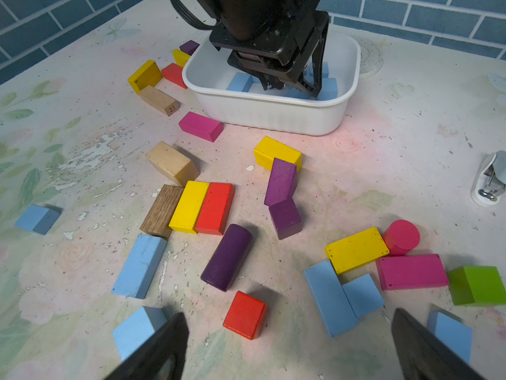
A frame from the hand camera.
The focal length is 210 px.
**Question:** How much approach distance remains between the fingertips and the blue cube at pixel 38,218, in mm? Answer in JSON.
**Answer:** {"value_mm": 160}

**Question:** what sideways move puts the gripper in line with the blue cube at pixel 38,218, in mm? Answer in JSON. Use signs: + is right.
**Answer:** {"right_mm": -307}

**Question:** Is the yellow rectangular brick at pixel 360,248 to the gripper's left or to its right? Answer in JSON.
**Answer:** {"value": "right"}

**Question:** Exercise: find the lateral displacement from the fingertips to the blue brick at pixel 137,273. (Unit: mm) Answer in JSON. Count right as positive.
**Answer:** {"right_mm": -158}

**Question:** Is the purple wooden cylinder at pixel 225,262 leftward or rightward of the gripper? Answer in JSON.
**Answer:** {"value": "left"}

